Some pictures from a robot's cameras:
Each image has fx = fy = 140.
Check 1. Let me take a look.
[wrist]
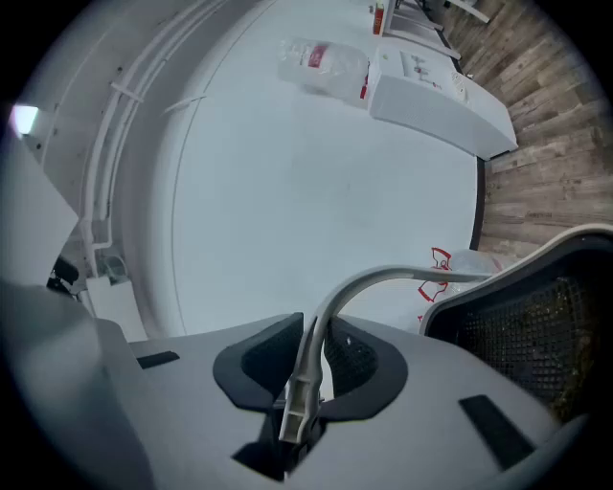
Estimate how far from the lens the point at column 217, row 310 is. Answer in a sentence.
It's roughly 0.848 m from the lens.

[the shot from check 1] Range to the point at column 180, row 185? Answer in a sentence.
The depth is 0.814 m.

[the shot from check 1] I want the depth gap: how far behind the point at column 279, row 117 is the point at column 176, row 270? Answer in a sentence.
It's 0.225 m deeper.

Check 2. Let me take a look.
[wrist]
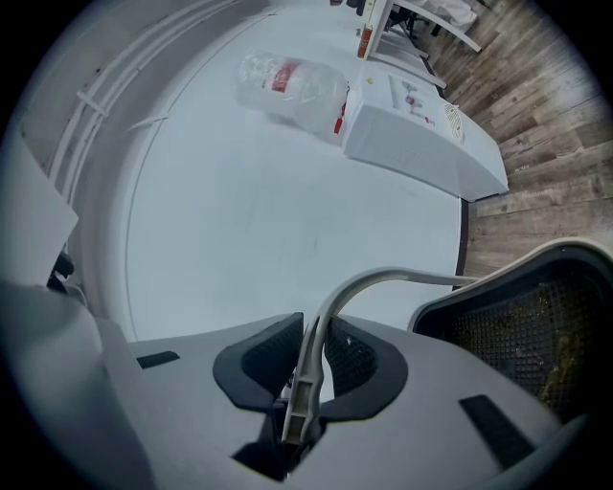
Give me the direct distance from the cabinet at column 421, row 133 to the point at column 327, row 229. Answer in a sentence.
It comes to 0.480 m.

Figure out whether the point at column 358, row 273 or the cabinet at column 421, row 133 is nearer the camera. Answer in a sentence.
The cabinet at column 421, row 133 sits closer.

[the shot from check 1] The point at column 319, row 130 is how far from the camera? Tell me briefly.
Looks like 0.644 m.

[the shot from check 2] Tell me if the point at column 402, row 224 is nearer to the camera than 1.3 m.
yes

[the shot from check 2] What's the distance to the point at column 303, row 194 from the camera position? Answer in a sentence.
I'd say 0.577 m.

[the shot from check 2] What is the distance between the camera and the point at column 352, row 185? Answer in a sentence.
I'd estimate 0.582 m.

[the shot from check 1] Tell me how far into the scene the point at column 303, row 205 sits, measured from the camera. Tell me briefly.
Roughly 0.694 m.

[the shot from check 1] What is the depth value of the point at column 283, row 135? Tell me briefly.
About 0.673 m.

